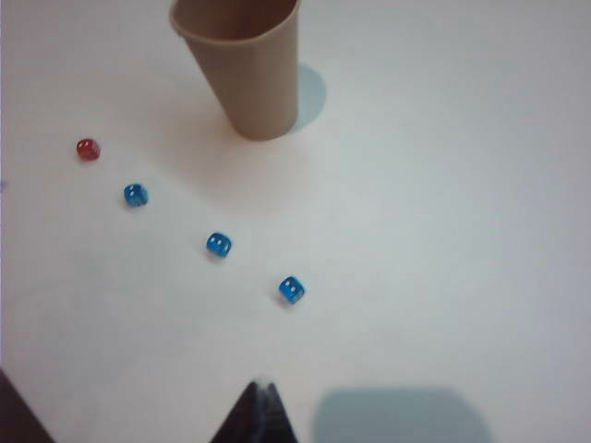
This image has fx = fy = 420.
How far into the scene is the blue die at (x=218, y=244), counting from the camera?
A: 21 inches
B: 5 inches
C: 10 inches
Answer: C
